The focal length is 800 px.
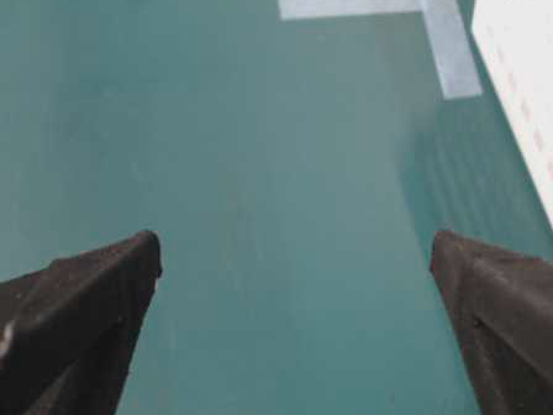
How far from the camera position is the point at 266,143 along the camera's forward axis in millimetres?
351

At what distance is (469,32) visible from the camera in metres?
0.38

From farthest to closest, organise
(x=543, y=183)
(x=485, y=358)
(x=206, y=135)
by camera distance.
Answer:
(x=206, y=135)
(x=543, y=183)
(x=485, y=358)

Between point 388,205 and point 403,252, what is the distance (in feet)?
0.07

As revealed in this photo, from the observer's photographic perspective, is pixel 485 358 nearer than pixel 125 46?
Yes

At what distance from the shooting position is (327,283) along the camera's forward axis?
315mm

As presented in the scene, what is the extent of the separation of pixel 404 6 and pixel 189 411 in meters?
0.22

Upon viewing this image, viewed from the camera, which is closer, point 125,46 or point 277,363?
point 277,363

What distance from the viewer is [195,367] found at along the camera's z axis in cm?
29.7

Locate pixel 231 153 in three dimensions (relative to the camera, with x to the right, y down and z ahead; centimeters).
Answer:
(-2.0, -2.3, 34.8)

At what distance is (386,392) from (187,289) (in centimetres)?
8.6

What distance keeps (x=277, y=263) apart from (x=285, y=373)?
0.151 ft

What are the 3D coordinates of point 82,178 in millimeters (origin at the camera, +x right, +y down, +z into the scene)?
(-83, -12, 341)

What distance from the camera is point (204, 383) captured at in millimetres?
293

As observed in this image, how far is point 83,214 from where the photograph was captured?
1.089 feet

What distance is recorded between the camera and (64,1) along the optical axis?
1.299 feet

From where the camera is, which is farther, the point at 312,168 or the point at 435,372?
the point at 312,168

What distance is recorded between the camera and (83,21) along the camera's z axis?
1.276 ft

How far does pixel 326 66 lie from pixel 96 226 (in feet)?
0.43

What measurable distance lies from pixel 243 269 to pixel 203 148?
62mm

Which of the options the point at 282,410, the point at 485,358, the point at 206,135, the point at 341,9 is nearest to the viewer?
the point at 485,358

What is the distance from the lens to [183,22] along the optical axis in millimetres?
388

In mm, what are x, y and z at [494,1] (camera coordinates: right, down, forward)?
(92, -87, 342)
